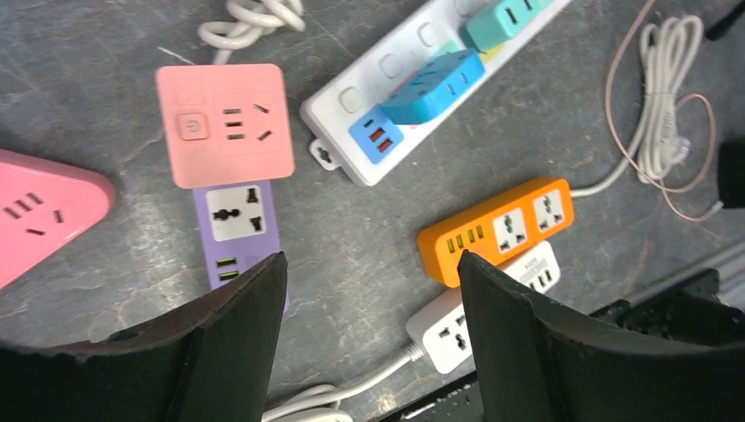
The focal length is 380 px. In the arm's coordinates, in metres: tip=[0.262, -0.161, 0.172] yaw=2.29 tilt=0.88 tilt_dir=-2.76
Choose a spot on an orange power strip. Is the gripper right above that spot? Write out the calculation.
Orange power strip: at (510, 221)
Spot straight below the gripper: (299, 223)
Gap right in the image ≈ 0.185 m
Gap up in the image ≈ -0.003 m
Image right, in the arm's axes = (cos(yaw), sin(yaw)) = (cos(2.29), sin(2.29)) = (-0.659, 0.752)
Image up, in the arm's axes = (-sin(yaw), cos(yaw)) = (-0.752, -0.659)
Move = gap right * image right + gap up * image up = 0.185 * (-0.659, 0.752) + (-0.003) * (-0.752, -0.659) = (-0.120, 0.141) m
Target = tip + move = (0.262, -0.161) + (-0.120, 0.141) = (0.142, -0.020) m
Length of the move = sqrt((-0.120)^2 + 0.141^2) = 0.185 m
Lined up (within 0.02 m)? 0.185 >= 0.02, so no
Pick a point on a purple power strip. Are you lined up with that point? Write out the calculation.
Purple power strip: at (236, 215)
Spot straight below the gripper: (299, 223)
Gap right in the image ≈ -0.047 m
Gap up in the image ≈ 0.010 m
Image right, in the arm's axes = (cos(yaw), sin(yaw)) = (cos(2.29), sin(2.29)) = (-0.659, 0.752)
Image up, in the arm's axes = (-sin(yaw), cos(yaw)) = (-0.752, -0.659)
Move = gap right * image right + gap up * image up = -0.047 * (-0.659, 0.752) + 0.010 * (-0.752, -0.659) = (0.023, -0.042) m
Target = tip + move = (0.262, -0.161) + (0.023, -0.042) = (0.285, -0.203) m
Length of the move = sqrt(0.023^2 + (-0.042)^2) = 0.048 m
Lined up (within 0.02 m)? 0.048 >= 0.02, so no
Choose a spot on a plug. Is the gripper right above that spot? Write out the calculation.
Plug: at (425, 97)
Spot straight below the gripper: (299, 223)
Gap right in the image ≈ 0.063 m
Gap up in the image ≈ 0.084 m
Image right, in the arm's axes = (cos(yaw), sin(yaw)) = (cos(2.29), sin(2.29)) = (-0.659, 0.752)
Image up, in the arm's axes = (-sin(yaw), cos(yaw)) = (-0.752, -0.659)
Move = gap right * image right + gap up * image up = 0.063 * (-0.659, 0.752) + 0.084 * (-0.752, -0.659) = (-0.105, -0.008) m
Target = tip + move = (0.262, -0.161) + (-0.105, -0.008) = (0.157, -0.169) m
Length of the move = sqrt((-0.105)^2 + (-0.008)^2) = 0.105 m
Lined up (within 0.02 m)? 0.105 >= 0.02, so no
